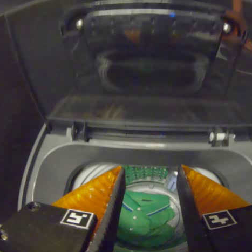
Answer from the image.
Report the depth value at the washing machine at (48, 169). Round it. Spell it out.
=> twenty-eight centimetres
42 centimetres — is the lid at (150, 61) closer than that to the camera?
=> yep
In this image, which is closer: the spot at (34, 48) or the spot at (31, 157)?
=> the spot at (34, 48)
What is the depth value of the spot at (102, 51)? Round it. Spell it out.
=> eighteen centimetres
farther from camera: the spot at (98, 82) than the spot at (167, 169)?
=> nope
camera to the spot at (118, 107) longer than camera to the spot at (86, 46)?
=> yep
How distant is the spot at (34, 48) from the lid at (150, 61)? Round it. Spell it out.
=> sixteen centimetres
